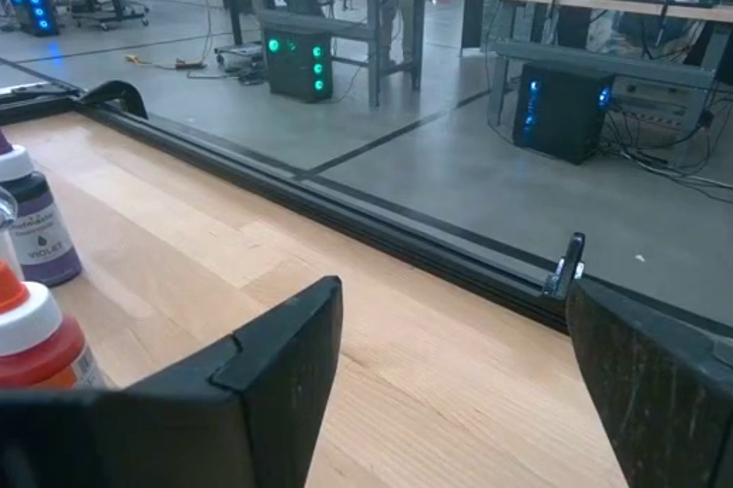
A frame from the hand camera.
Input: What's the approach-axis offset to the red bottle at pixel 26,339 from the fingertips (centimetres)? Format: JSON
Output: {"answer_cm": 4.8}
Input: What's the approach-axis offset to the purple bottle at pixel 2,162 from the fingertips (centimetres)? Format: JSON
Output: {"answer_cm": 18.2}
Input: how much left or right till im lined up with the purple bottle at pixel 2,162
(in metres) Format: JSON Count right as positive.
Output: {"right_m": -0.266}
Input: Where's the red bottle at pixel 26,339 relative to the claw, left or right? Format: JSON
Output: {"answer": "left"}
